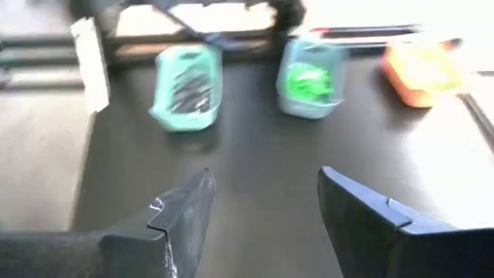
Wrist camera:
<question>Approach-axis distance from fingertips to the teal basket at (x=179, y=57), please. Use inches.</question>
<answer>15.6</answer>
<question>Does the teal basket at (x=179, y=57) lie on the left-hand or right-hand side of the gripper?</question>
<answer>left</answer>
